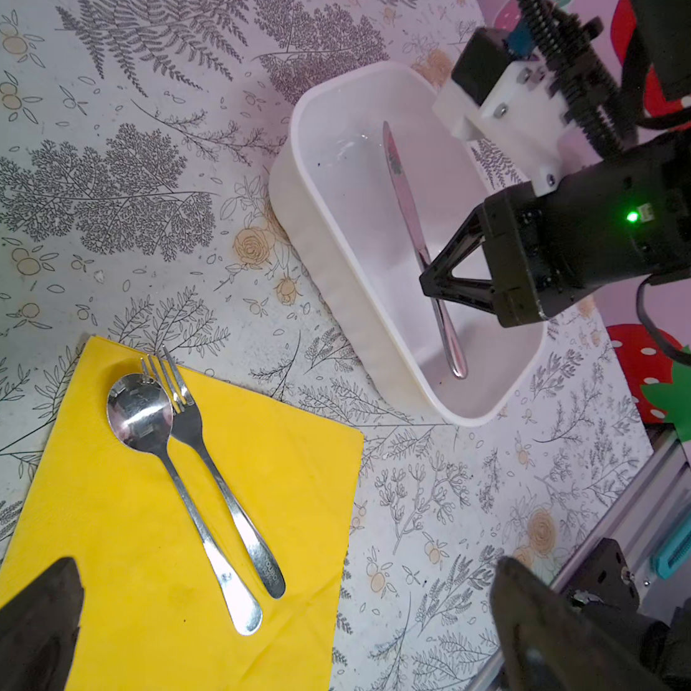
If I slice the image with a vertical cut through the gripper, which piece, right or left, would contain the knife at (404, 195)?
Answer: right
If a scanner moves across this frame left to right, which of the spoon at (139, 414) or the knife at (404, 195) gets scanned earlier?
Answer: the spoon
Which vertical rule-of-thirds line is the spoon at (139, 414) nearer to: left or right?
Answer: left
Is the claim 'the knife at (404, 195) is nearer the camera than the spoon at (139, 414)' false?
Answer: yes
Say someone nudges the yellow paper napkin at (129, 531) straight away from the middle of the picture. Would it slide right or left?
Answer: left
